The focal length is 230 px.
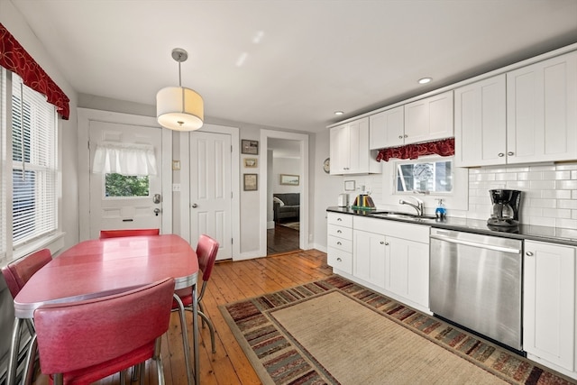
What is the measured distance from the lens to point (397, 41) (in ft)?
5.88

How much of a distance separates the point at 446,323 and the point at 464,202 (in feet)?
4.00

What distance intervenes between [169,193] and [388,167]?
310 cm

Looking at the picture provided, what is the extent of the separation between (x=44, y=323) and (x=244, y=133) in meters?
3.51

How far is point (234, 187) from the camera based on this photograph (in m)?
3.89

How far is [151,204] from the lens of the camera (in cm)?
323

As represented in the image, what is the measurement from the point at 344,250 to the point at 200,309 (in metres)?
1.88

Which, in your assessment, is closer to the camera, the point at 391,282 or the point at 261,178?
the point at 391,282

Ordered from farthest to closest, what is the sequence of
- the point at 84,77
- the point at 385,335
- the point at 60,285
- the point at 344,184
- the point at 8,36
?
the point at 344,184 → the point at 84,77 → the point at 385,335 → the point at 8,36 → the point at 60,285

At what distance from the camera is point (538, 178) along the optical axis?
6.66 ft

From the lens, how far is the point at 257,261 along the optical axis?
12.8 ft

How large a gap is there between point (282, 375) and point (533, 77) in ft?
9.53

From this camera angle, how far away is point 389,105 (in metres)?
3.05

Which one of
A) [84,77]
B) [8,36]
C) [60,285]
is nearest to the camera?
[60,285]

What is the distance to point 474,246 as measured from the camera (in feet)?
6.34

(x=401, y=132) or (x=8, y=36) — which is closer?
(x=8, y=36)

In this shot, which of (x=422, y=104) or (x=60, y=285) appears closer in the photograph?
(x=60, y=285)

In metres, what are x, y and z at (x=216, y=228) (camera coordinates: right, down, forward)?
(-1.15, 0.58, 3.76)

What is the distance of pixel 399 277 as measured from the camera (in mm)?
2488

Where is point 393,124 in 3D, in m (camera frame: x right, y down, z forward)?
(1.29, -0.83, 2.88)

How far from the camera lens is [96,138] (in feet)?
9.61

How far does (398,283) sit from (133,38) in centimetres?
324

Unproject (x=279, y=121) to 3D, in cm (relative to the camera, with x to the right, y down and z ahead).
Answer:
(-16, -120, 396)
